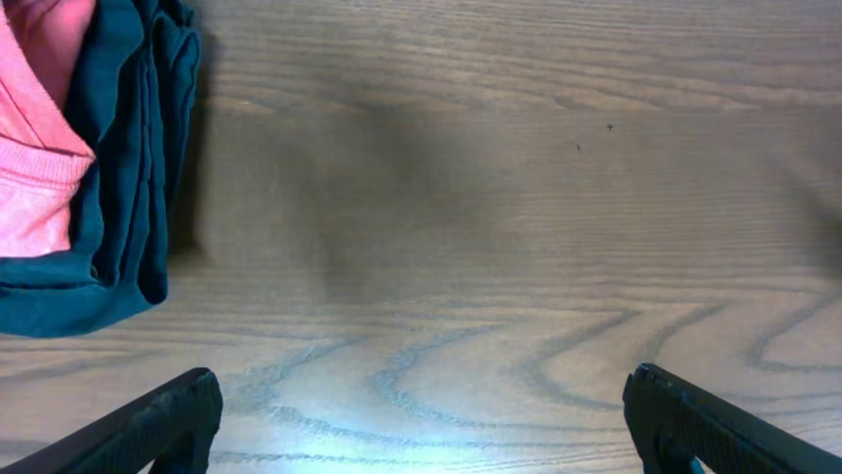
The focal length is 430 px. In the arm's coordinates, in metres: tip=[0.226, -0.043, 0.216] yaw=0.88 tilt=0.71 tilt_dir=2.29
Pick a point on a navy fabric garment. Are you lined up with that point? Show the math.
Navy fabric garment: at (74, 290)
Going straight down, the gripper lands at: (379, 356)
Offset right in the image ~ -0.162 m
Offset up in the image ~ 0.034 m
Image right, in the arm's axes = (cos(yaw), sin(yaw)) = (cos(0.88), sin(0.88)) = (0.637, 0.771)
Image up, in the arm's axes = (-sin(yaw), cos(yaw)) = (-0.771, 0.637)
Move = offset right * image right + offset up * image up = -0.162 * (0.637, 0.771) + 0.034 * (-0.771, 0.637) = (-0.129, -0.103) m
Target = tip + move = (0.226, -0.043) + (-0.129, -0.103) = (0.097, -0.146) m
Length of the move = sqrt((-0.129)**2 + (-0.103)**2) = 0.165 m
Lined up (within 0.02 m)? 0.165 >= 0.02, so no
